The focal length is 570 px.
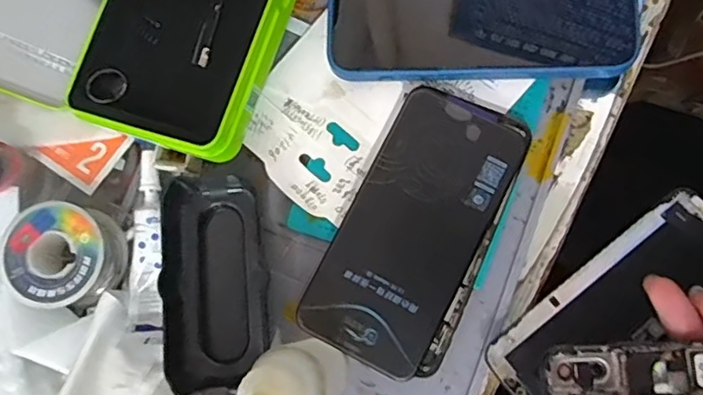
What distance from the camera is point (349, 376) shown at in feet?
0.965

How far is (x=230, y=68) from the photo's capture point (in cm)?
29.4

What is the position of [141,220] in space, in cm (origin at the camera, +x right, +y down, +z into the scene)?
(-11.5, 1.3, 31.2)

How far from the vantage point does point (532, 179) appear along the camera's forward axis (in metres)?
0.300

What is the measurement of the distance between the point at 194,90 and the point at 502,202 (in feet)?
0.562

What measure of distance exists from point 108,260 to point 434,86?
0.207m

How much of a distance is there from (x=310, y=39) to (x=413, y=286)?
0.153 m

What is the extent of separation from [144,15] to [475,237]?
217mm

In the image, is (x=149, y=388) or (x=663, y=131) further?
(x=663, y=131)

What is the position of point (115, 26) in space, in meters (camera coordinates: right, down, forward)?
(-0.131, -0.095, 0.317)

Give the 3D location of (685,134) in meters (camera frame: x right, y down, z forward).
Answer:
(0.321, -0.060, 0.538)

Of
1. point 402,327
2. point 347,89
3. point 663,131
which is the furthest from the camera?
point 663,131

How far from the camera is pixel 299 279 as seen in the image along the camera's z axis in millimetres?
311

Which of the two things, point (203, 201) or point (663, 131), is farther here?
point (663, 131)

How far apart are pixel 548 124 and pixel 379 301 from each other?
0.132 metres

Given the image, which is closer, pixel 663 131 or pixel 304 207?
pixel 304 207

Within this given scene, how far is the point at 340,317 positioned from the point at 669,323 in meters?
0.151

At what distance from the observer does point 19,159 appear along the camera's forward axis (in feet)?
1.031

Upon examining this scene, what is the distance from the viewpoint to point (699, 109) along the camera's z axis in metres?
0.993

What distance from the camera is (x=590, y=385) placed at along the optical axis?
0.808 feet

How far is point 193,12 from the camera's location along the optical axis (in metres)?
0.309

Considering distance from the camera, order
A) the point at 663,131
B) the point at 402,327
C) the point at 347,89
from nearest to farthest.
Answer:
the point at 402,327 < the point at 347,89 < the point at 663,131

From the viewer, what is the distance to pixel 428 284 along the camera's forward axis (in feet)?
0.942
